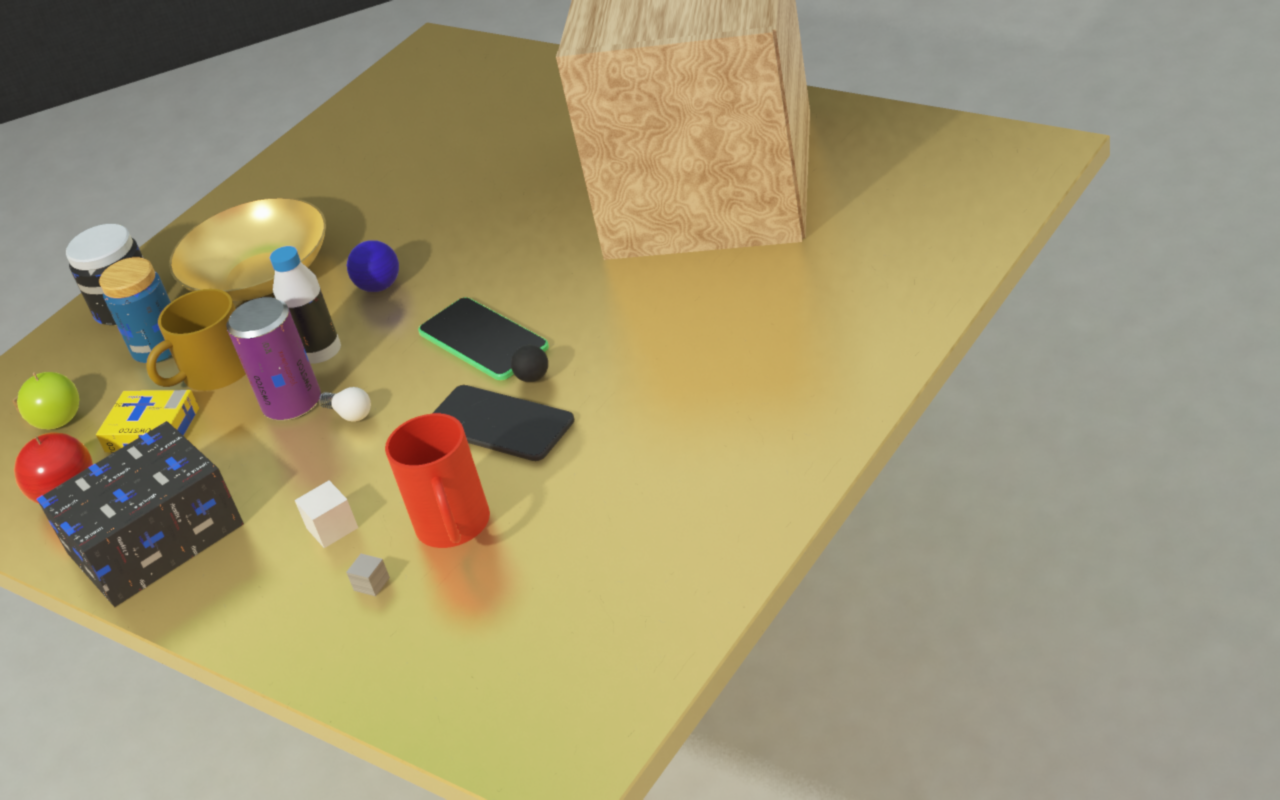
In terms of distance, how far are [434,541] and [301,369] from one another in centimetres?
28.9

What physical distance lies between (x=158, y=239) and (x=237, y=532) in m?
0.606

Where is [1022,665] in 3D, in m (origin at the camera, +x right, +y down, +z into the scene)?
(0.516, 0.358, 2.272)

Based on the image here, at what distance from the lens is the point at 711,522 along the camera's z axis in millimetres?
1569

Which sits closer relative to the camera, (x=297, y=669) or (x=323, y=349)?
(x=297, y=669)

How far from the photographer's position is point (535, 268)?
6.356 feet

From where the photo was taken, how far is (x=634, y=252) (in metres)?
1.915

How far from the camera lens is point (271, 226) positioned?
2.074 m

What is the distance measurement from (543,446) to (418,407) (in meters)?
0.173

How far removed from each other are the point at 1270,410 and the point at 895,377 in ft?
3.690

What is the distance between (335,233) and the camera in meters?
2.072

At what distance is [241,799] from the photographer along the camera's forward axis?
92.01 inches

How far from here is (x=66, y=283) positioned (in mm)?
3458

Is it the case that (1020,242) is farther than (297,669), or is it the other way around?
(1020,242)

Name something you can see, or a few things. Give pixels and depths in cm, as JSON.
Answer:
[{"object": "phone", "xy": [479, 336], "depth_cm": 184.2}, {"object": "ball", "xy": [529, 363], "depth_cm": 175.0}]

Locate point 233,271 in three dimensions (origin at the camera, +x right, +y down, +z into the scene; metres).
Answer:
(-0.492, -0.156, 2.040)

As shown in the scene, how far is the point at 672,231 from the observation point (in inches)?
74.45

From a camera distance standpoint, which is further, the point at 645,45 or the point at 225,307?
the point at 225,307
